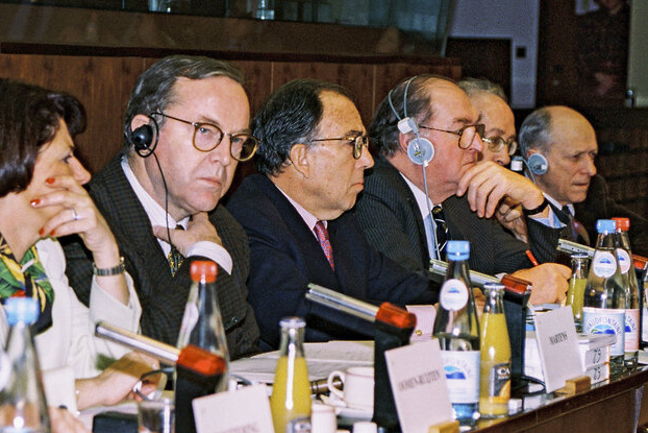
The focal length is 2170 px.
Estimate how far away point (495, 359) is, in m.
3.043
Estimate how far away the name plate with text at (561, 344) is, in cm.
318.5
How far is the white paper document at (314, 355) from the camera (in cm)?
332.6
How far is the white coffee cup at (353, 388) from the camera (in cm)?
297.7
